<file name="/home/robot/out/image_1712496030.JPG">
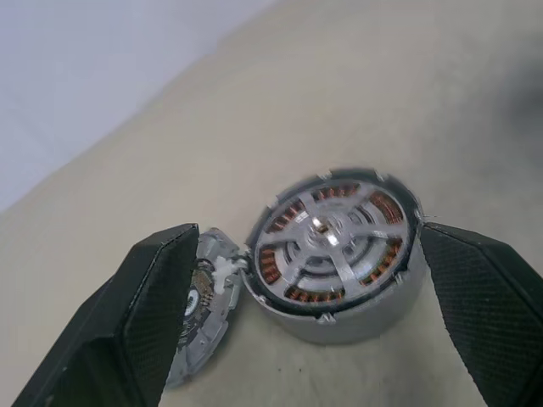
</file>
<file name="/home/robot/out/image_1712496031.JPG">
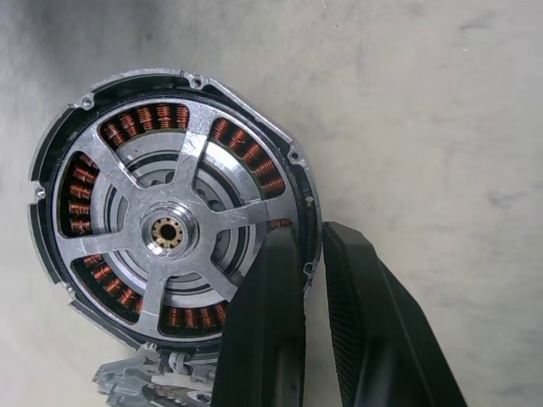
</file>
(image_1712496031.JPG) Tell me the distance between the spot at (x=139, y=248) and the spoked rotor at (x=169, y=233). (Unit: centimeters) 1.1
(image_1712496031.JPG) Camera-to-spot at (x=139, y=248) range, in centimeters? 10.4
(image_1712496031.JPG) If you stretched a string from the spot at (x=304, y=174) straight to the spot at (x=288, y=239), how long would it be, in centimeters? 2.3
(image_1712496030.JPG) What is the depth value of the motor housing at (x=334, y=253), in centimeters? 15.4
